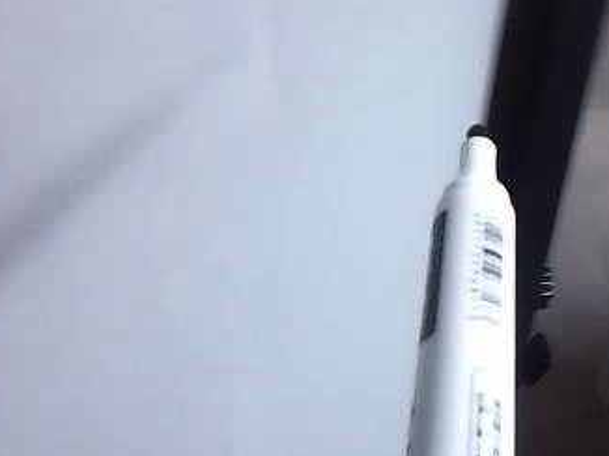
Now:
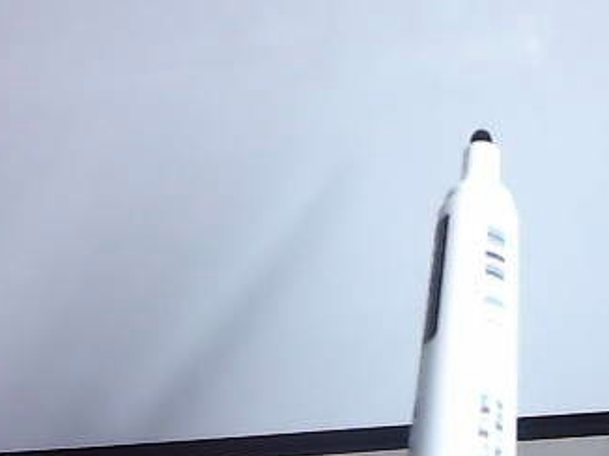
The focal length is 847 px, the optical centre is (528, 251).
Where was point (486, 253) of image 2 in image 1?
moved
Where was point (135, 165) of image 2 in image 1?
out of view
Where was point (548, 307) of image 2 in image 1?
out of view
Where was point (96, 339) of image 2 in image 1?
out of view
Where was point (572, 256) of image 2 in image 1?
out of view
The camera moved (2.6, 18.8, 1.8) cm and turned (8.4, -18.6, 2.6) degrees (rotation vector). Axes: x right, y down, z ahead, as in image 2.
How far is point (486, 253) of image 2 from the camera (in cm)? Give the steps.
Same point in image 1: it moved, so can't triangulate
Estimated depth ~ 13.3 cm
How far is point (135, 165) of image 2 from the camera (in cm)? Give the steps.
Same point in image 1: out of view, so can't triangulate
Estimated depth ~ 39.2 cm
